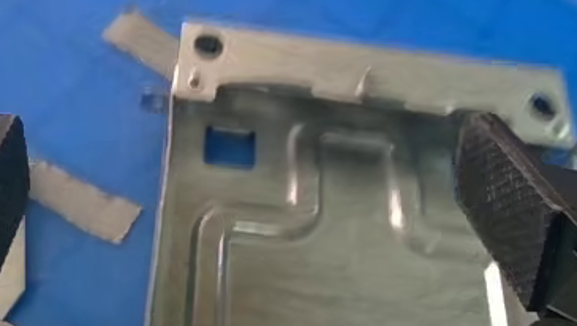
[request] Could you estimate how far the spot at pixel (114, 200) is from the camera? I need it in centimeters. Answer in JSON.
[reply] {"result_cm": 21.5}
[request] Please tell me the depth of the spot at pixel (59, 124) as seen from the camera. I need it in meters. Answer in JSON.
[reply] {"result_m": 0.221}
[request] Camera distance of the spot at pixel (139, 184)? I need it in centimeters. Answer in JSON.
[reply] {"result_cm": 21.8}
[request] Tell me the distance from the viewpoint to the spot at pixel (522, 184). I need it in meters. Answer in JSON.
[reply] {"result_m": 0.131}
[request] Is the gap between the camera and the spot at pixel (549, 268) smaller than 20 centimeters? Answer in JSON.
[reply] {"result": true}
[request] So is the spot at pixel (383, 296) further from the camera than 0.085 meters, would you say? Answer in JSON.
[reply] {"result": true}
